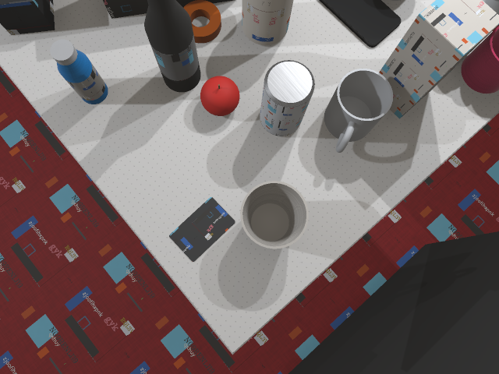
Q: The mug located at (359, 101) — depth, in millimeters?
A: Around 665 millimeters.
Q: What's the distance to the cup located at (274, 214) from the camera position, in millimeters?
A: Close to 623 millimeters.
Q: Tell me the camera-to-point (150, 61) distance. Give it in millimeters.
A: About 675 millimeters.
